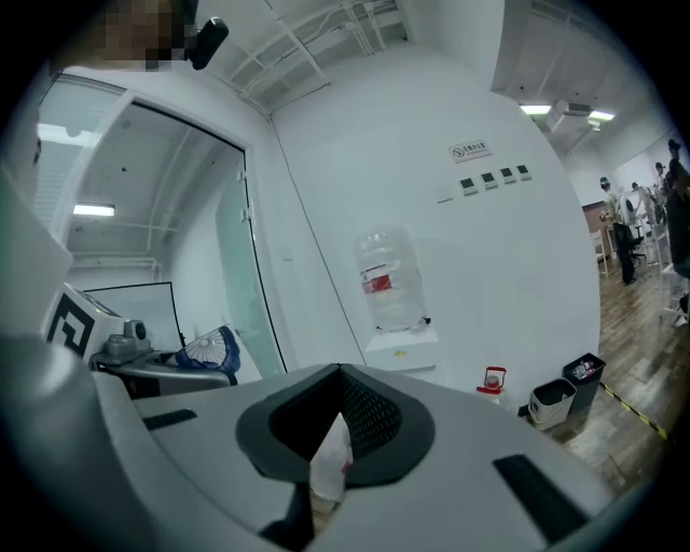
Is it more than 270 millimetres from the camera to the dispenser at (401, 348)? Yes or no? Yes.
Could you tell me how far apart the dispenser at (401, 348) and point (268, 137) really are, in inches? About 71.0 inches.
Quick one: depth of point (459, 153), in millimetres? About 651 millimetres.
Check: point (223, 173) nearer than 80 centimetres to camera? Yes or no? No.
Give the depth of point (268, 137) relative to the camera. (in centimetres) About 107.3 centimetres.
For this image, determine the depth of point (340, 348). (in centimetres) About 94.7 centimetres.
